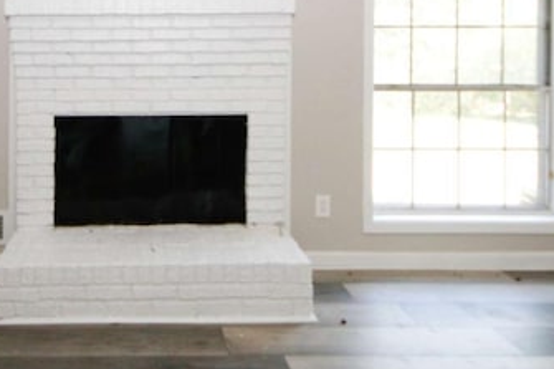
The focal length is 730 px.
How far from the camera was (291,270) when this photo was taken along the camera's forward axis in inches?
133

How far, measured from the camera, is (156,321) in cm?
328

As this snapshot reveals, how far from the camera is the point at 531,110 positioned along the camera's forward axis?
4353 mm

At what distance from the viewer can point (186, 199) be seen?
4.01 m

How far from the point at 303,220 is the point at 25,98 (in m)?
1.66

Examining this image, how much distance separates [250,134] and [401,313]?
4.09 feet

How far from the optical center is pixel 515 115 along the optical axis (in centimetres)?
435

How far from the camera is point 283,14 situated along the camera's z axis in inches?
154

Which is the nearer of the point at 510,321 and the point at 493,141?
the point at 510,321

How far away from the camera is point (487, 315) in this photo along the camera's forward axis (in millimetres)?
3452

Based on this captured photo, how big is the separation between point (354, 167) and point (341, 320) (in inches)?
40.6

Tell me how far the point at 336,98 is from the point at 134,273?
1.50 m

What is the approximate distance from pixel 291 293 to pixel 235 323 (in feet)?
0.94

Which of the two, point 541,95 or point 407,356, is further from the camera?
point 541,95

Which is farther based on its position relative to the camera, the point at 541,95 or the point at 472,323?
the point at 541,95

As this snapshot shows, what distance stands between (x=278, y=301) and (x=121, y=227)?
41.6 inches

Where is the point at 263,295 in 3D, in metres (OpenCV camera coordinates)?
(-0.06, 0.50, 3.37)

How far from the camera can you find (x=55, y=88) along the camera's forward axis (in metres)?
3.89

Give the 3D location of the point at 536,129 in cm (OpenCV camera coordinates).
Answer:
(153, -33, 437)

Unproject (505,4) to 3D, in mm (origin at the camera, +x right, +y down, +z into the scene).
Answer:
(1328, -1052, 4250)

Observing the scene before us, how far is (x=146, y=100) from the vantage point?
393cm
